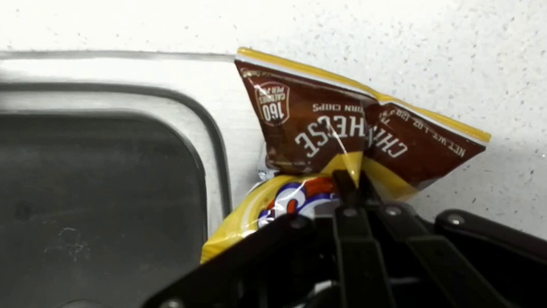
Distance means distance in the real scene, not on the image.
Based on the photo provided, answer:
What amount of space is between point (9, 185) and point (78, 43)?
252 mm

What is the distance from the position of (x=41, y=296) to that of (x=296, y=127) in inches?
17.01

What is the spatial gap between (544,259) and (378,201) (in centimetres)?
5.3

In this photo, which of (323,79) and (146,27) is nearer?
(323,79)

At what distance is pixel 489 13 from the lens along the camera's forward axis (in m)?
0.226

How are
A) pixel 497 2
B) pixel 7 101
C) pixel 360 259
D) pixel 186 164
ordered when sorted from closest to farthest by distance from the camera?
pixel 360 259, pixel 497 2, pixel 7 101, pixel 186 164

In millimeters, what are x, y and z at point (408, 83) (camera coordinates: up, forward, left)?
(45, 237, -85)

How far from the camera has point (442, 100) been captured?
238 mm

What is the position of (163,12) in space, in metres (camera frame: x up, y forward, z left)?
(0.089, 0.239, 0.069)

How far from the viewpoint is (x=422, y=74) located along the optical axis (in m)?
0.236

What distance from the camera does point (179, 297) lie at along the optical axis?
8.9 centimetres

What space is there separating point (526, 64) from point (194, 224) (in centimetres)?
32.5

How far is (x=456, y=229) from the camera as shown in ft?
0.370

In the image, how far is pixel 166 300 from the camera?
0.089 meters

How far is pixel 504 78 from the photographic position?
233 mm

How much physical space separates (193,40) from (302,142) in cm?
11.7

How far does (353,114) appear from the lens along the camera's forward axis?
16.0 cm

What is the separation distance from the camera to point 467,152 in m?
0.158

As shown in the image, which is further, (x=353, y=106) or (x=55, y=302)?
(x=55, y=302)

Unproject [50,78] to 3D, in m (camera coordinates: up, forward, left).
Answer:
(0.049, 0.248, 0.144)

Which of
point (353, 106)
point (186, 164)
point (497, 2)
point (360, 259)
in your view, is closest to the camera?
point (360, 259)

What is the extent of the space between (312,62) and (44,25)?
173 millimetres

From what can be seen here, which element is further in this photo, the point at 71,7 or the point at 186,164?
the point at 186,164
